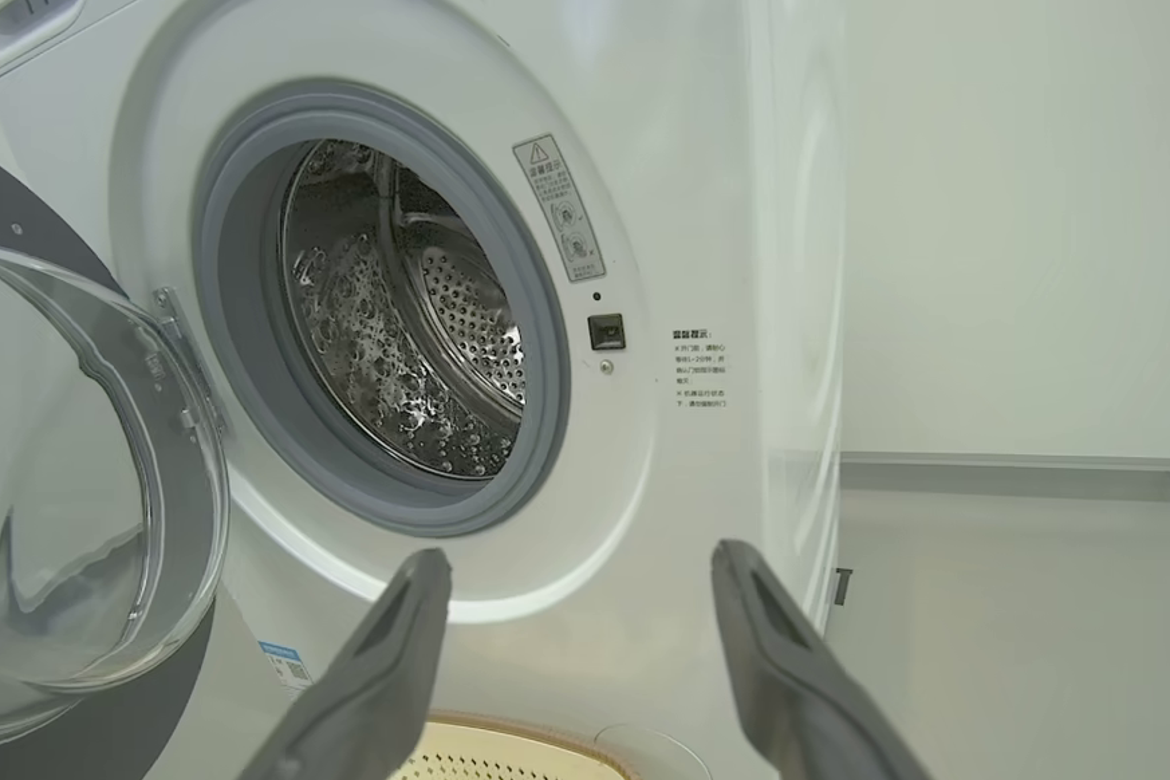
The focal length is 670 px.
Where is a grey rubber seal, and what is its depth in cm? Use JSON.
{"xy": [428, 505], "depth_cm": 56.4}
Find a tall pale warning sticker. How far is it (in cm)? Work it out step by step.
Location: (540, 157)
Edges: (532, 139), (593, 278)
Size in pixels = sqrt((593 - 532)^2 + (278 - 139)^2) = 152 px
Real size ≈ 8.2 cm
Depth = focal length * real size / size in pixels = 670 * 8.2 / 152 = 36.1 cm
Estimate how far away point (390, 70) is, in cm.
37.7
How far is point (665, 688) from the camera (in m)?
0.519
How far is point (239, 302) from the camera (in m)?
0.535
